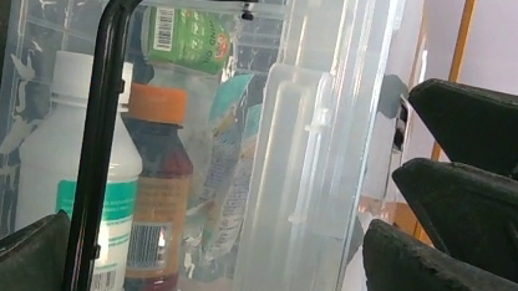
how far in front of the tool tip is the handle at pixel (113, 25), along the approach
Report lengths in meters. 0.026 meters forward.
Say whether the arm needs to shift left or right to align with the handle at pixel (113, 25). left
